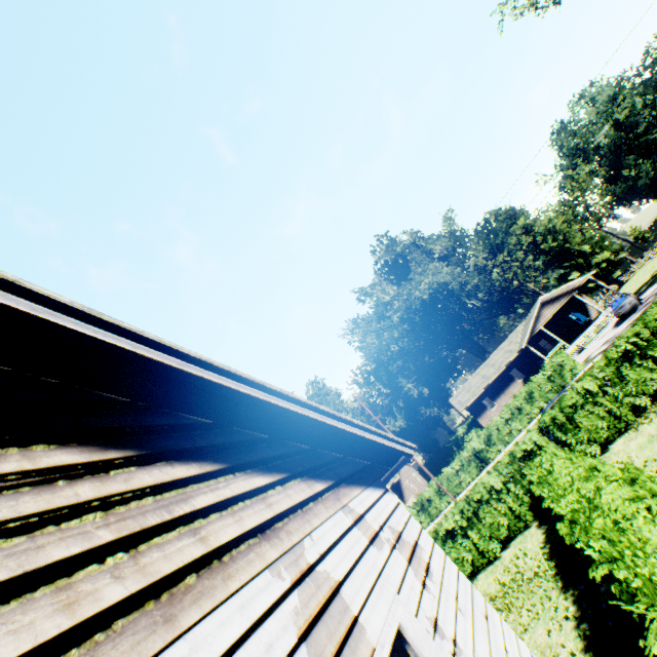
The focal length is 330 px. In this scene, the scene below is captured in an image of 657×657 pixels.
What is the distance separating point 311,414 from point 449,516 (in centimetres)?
1217

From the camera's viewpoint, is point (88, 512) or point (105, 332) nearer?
point (88, 512)

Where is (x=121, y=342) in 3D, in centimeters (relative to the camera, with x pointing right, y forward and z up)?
(-156, 247, -10)

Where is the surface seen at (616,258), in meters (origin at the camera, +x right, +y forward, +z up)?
(47.66, 54.38, 11.64)

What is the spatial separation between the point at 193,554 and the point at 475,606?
4138mm

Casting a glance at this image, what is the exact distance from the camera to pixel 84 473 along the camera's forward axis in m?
2.03

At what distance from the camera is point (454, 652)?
318 centimetres

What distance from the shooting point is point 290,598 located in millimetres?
2350

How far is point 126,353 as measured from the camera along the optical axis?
248cm

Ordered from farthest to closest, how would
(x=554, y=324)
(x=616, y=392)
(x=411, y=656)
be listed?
1. (x=554, y=324)
2. (x=616, y=392)
3. (x=411, y=656)

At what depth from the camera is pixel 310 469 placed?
161 inches

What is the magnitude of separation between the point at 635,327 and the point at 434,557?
12.8 m

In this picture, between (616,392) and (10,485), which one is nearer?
(10,485)

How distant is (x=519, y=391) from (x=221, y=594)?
31.1 meters

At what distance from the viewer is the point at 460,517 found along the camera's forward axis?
12.9 m

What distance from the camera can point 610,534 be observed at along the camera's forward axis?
10.7ft

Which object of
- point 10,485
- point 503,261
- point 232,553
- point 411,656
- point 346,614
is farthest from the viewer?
point 503,261

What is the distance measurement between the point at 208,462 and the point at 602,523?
5.29 meters

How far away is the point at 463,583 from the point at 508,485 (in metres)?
9.80

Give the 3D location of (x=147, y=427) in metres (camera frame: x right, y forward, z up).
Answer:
(-1.50, 2.72, -0.82)

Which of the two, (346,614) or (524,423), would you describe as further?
(524,423)

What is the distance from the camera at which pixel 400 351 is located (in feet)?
198

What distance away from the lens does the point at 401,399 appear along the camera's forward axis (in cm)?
5791
